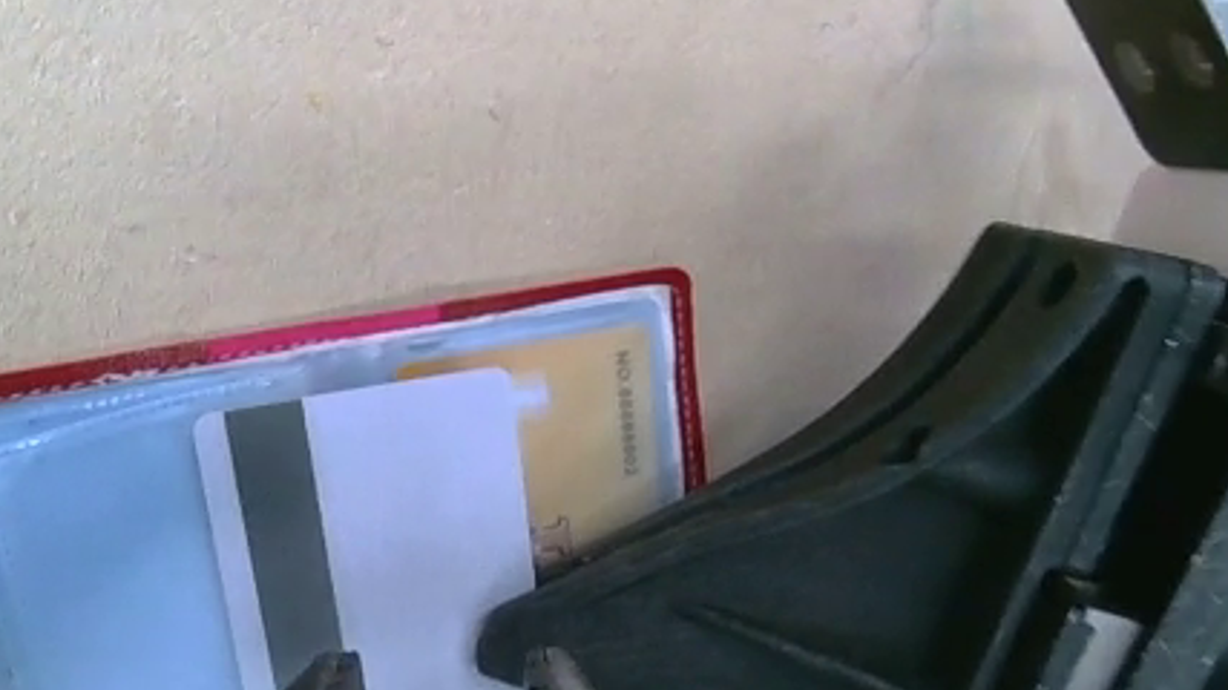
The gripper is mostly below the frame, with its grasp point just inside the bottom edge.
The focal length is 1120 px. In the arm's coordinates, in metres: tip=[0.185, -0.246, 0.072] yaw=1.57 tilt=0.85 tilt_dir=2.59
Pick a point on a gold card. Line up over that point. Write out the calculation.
Gold card: at (588, 389)
Going straight down, the gripper lands at: (299, 598)
Error right in the picture ~ 0.061 m
Error up in the picture ~ 0.034 m
Picture right, in the arm's axes = (cos(yaw), sin(yaw)) = (cos(1.57), sin(1.57)) = (0.001, 1.000)
Picture up, in the arm's axes = (-sin(yaw), cos(yaw)) = (-1.000, 0.001)
Move = error right * picture right + error up * picture up = 0.061 * (0.001, 1.000) + 0.034 * (-1.000, 0.001) = (-0.034, 0.061) m
Target = tip + move = (0.185, -0.246) + (-0.034, 0.061) = (0.151, -0.185) m
Distance to move = sqrt((-0.034)**2 + 0.061**2) = 0.070 m
Lined up to begin with (within 0.02 m)? 0.070 >= 0.02, so no
